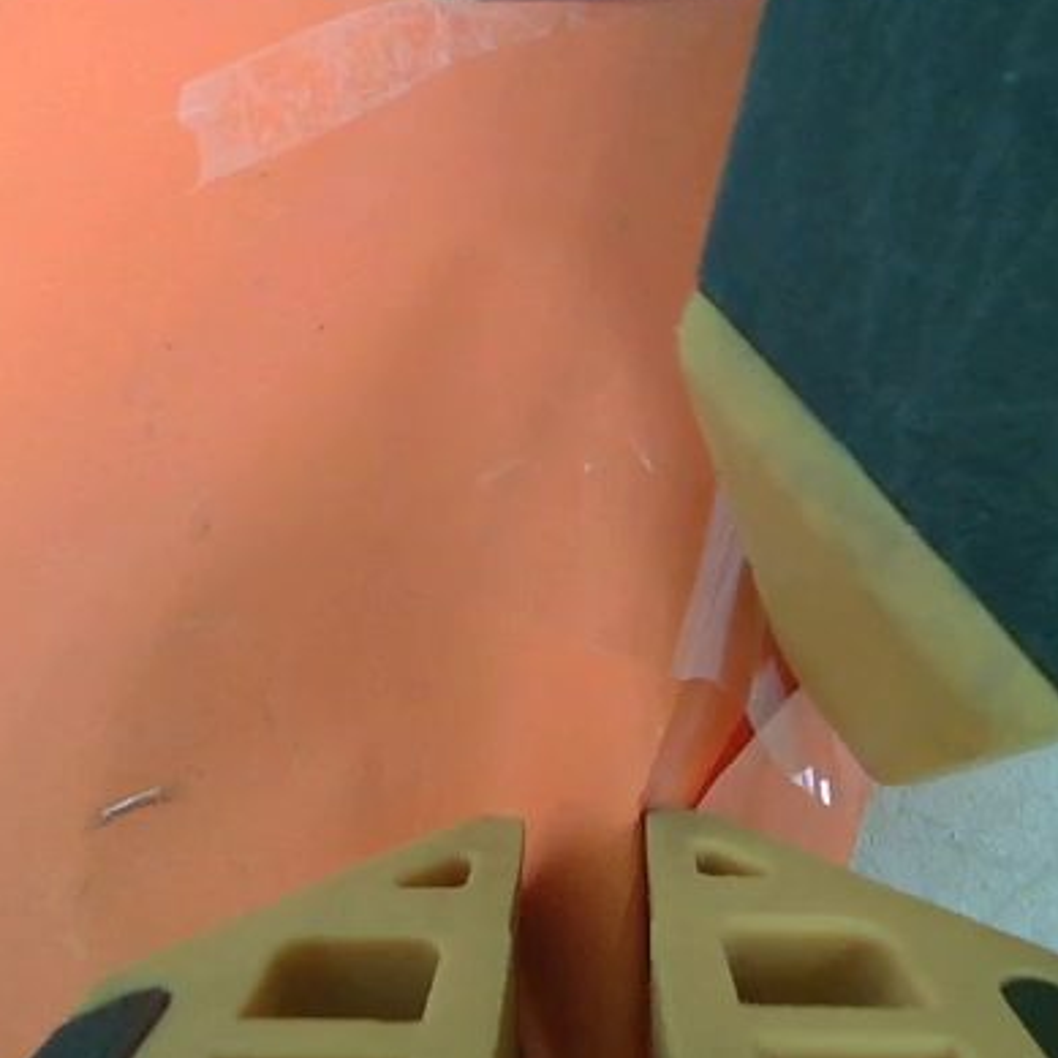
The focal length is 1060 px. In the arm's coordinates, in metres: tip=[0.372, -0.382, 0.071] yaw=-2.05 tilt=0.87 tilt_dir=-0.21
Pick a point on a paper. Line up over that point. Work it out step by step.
Paper: pixel (208, 455)
Going straight down, the gripper lands at: (583, 861)
Error right in the picture ≈ -0.057 m
Error up in the picture ≈ 0.051 m
Picture right, in the arm's axes = (cos(yaw), sin(yaw)) = (cos(-2.05), sin(-2.05)) = (-0.461, -0.887)
Picture up, in the arm's axes = (-sin(yaw), cos(yaw)) = (0.887, -0.461)
Move = error right * picture right + error up * picture up = -0.057 * (-0.461, -0.887) + 0.051 * (0.887, -0.461) = (0.072, 0.027) m
Target = tip + move = (0.372, -0.382) + (0.072, 0.027) = (0.444, -0.355) m
Length of the move = sqrt(0.072^2 + 0.027^2) = 0.077 m
Already lined up (within 0.02 m)? 0.077 >= 0.02, so no
